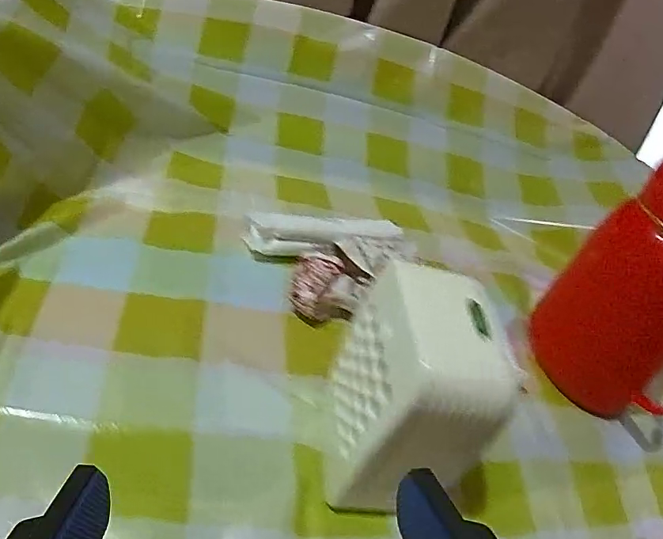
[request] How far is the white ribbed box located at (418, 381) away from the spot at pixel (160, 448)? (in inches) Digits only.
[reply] 5.6
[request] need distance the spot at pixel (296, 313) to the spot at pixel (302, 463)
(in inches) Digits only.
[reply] 4.9
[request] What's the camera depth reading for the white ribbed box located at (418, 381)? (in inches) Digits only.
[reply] 7.2
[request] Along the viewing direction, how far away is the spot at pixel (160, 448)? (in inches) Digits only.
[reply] 9.2
